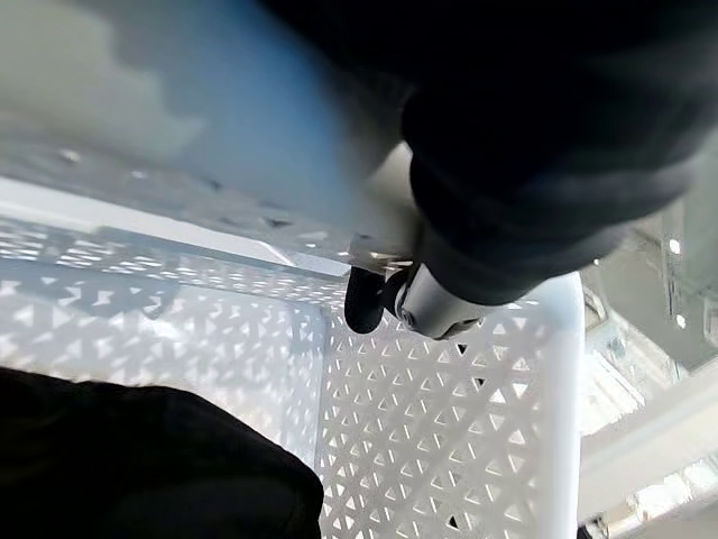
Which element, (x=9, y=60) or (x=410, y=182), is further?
(x=410, y=182)

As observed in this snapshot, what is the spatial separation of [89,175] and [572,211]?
0.086 metres

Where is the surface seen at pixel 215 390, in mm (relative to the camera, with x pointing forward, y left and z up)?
(235, 100, -68)

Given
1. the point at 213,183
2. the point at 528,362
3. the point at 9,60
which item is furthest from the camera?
the point at 528,362

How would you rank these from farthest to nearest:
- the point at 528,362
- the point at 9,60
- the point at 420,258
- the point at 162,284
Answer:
the point at 162,284 → the point at 528,362 → the point at 420,258 → the point at 9,60

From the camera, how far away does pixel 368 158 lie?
0.234 feet

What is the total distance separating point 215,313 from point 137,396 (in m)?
0.064

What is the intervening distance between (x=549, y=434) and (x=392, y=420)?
0.318ft

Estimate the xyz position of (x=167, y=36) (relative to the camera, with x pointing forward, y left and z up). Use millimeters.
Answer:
(47, 26, 34)

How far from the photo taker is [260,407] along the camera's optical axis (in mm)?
253

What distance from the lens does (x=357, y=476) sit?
0.244m

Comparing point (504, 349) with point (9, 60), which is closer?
point (9, 60)

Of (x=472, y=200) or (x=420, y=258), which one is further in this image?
(x=420, y=258)

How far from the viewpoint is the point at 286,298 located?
25.9cm

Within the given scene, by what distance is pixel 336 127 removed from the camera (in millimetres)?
63

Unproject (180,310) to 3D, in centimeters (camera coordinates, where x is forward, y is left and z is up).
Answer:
(22.2, 11.7, -1.4)

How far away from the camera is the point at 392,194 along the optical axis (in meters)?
0.082

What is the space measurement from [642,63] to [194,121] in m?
0.062

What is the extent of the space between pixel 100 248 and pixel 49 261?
0.107 feet

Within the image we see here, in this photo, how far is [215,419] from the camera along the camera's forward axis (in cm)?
21.6

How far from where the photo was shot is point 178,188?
6.9cm

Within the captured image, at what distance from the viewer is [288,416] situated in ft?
0.874

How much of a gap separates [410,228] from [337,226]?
0.070ft
